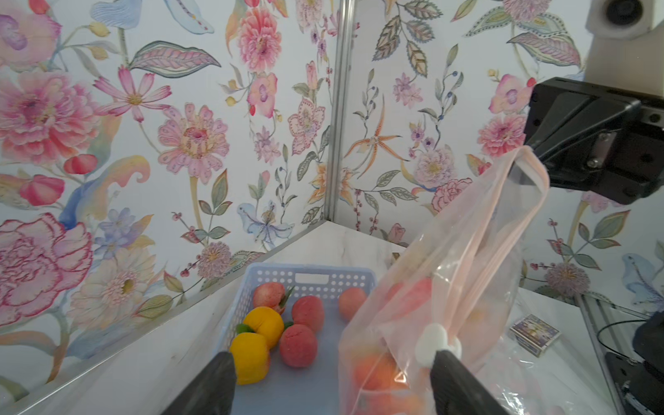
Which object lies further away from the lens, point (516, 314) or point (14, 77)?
point (516, 314)
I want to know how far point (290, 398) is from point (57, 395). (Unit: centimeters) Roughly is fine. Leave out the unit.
31
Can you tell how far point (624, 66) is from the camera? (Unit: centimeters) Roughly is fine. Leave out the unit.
20
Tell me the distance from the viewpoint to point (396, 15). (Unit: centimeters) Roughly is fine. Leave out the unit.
77
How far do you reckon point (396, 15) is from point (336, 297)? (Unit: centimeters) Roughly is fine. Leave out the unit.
72
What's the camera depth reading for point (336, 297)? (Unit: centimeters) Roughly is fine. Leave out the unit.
56
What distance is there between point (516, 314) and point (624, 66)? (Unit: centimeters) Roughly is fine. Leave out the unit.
55
